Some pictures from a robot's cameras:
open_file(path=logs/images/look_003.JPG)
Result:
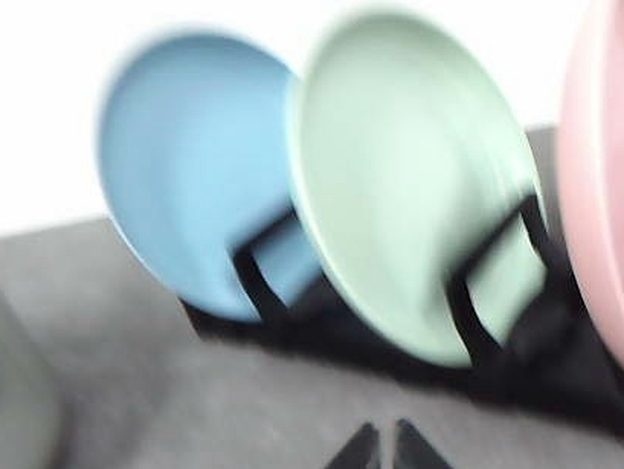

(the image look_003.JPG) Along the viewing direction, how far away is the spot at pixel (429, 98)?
0.424 m.
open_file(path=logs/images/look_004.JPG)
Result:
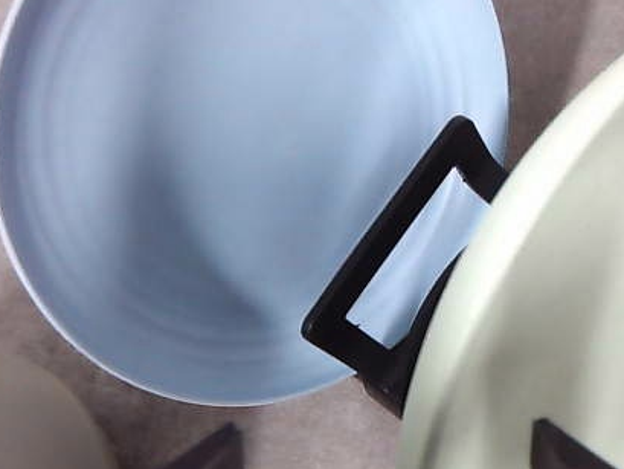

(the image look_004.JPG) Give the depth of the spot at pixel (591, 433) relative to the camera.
0.169 m.
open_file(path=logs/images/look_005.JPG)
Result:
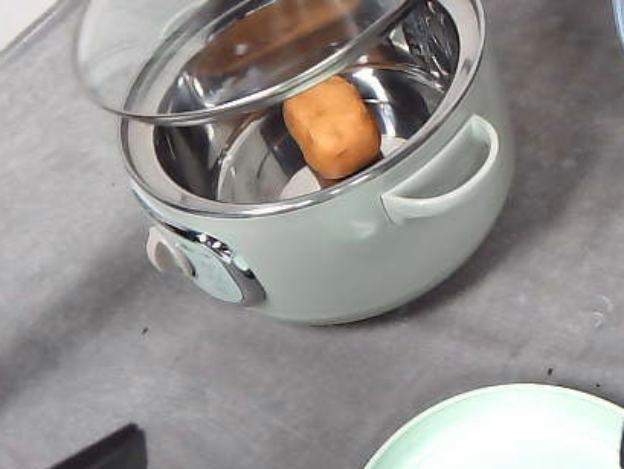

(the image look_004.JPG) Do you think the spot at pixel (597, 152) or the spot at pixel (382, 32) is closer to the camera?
The spot at pixel (597, 152).
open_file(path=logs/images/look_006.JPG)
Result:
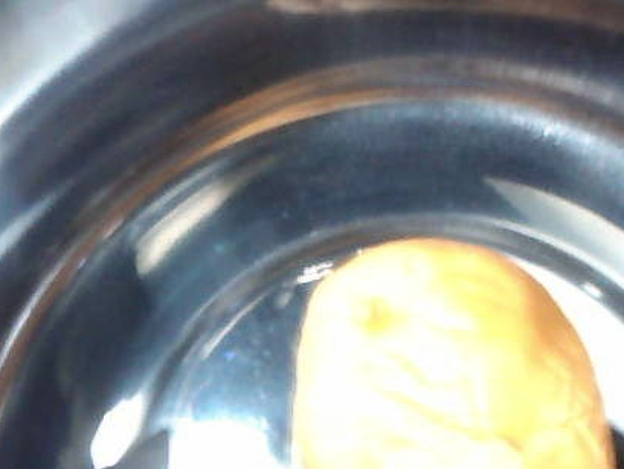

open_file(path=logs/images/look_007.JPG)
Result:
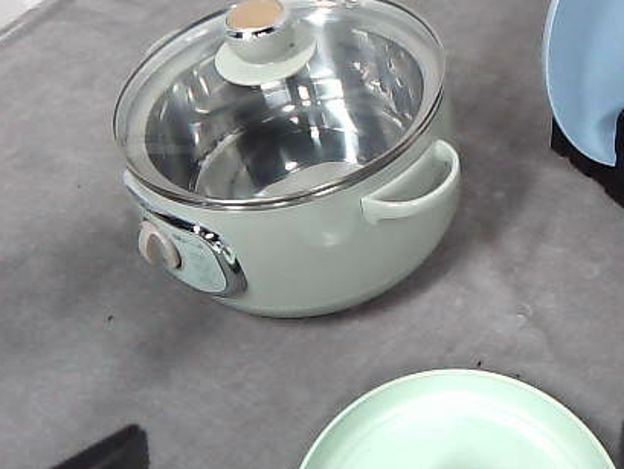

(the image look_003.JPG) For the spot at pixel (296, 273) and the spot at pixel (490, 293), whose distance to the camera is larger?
The spot at pixel (296, 273).
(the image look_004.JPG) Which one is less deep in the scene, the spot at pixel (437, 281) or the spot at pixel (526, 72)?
The spot at pixel (437, 281).
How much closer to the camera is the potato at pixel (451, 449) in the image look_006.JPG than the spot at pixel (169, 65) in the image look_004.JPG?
0.158 m.
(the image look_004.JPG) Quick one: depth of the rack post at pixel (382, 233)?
0.259 m.
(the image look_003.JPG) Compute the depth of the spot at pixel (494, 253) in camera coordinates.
0.398 m.
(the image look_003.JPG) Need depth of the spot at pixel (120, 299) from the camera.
0.590 m.
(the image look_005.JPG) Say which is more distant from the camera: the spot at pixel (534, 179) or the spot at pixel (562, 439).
The spot at pixel (534, 179).
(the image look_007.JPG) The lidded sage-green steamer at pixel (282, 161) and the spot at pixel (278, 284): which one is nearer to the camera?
The spot at pixel (278, 284).
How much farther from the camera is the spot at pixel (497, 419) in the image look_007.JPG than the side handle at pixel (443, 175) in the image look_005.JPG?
0.059 m.
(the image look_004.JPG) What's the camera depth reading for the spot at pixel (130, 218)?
0.249 m.
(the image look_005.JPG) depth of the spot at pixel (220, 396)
0.469 m.
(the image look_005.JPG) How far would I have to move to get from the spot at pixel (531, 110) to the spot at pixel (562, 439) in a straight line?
0.269 m.
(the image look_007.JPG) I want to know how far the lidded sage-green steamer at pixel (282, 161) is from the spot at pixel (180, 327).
0.161 m.
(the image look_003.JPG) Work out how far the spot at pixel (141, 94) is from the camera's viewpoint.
0.477 m.
